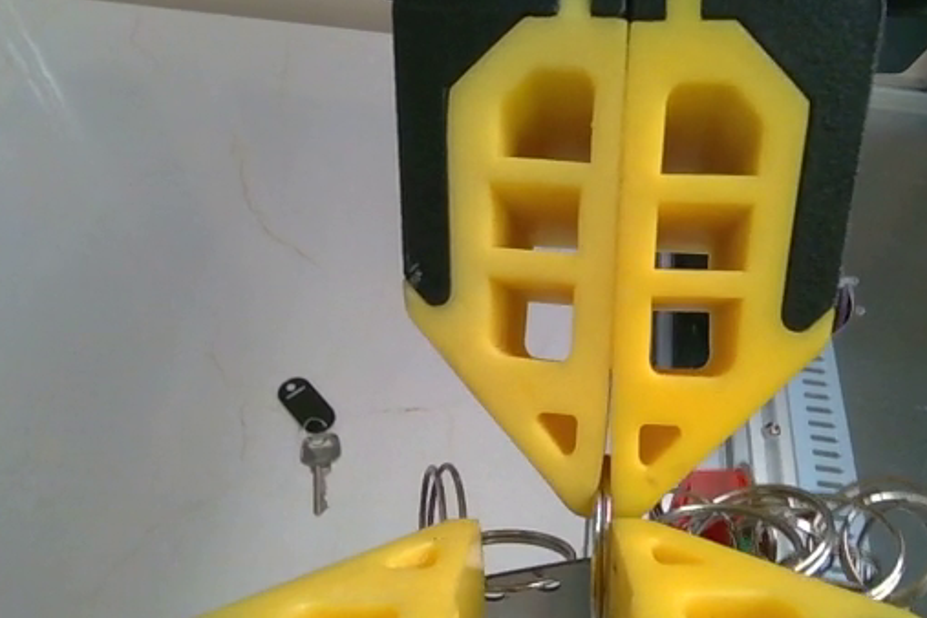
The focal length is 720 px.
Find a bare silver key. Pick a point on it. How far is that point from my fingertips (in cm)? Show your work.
Where the fingertips would meet: pixel (545, 555), depth ≈ 9.4 cm
Bare silver key: pixel (319, 448), depth ≈ 45.5 cm
Forward = object depth − fingertip depth = 45.5 − 9.4 = 36.1 cm
Right of the fingertips ≈ -13.7 cm
Down from the fingertips ≈ 6.7 cm
Straight-line distance = √(forward² + right² + down²) = √(36.1² + (-13.7)² + 6.7²) = 39.2 cm
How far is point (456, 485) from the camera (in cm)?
43.3
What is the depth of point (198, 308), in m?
0.52
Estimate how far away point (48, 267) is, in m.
0.53
